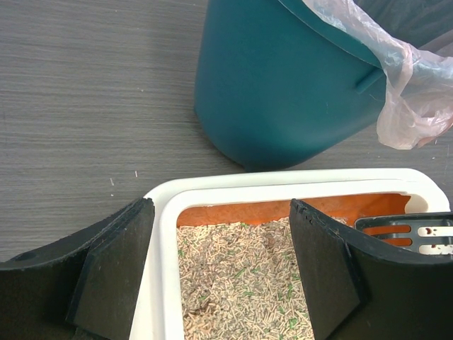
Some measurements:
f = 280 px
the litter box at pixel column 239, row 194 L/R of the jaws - right
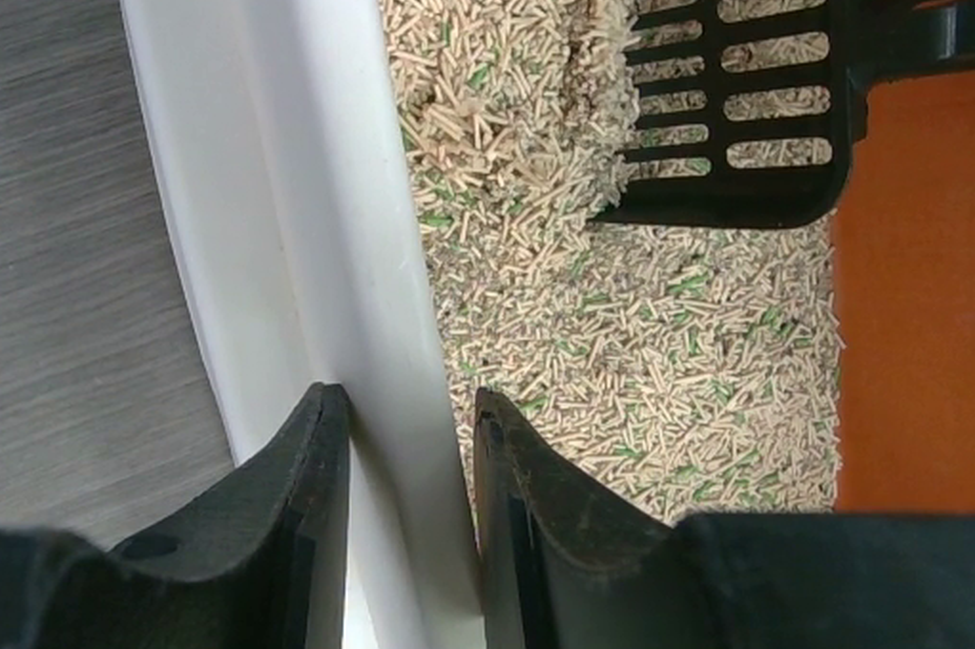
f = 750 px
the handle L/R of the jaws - right
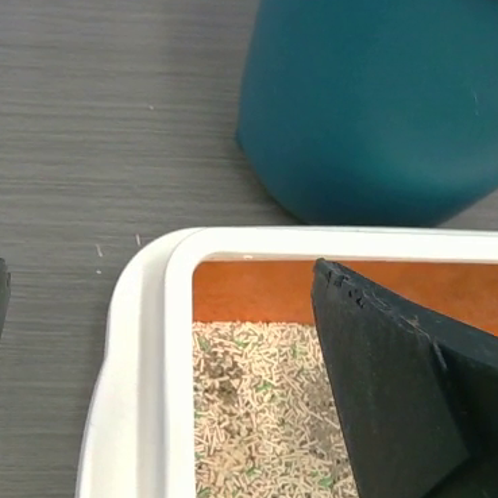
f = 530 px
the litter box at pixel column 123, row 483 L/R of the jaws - left
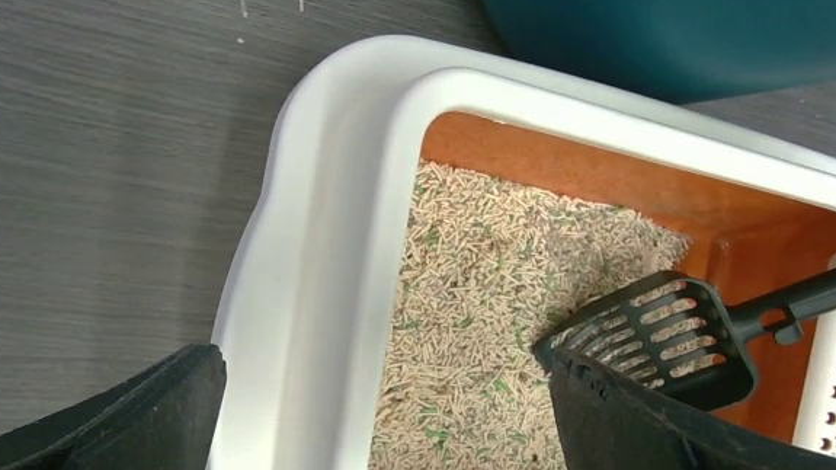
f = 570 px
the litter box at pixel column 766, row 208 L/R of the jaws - right
